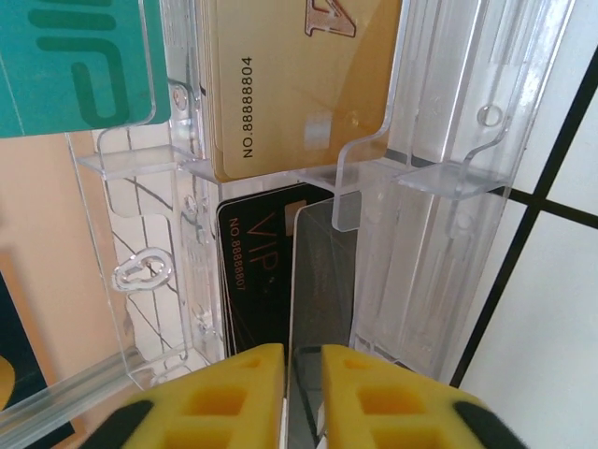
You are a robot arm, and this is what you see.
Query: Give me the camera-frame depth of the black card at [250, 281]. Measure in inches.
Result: About 4.7in.
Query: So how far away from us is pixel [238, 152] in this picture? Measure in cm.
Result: About 9.8cm.
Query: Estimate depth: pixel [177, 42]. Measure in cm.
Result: About 22.3cm.
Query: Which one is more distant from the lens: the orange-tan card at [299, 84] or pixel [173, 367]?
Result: Pixel [173, 367].
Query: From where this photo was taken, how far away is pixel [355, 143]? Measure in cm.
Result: About 10.0cm.
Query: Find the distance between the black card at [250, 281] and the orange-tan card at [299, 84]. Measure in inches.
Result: About 2.4in.
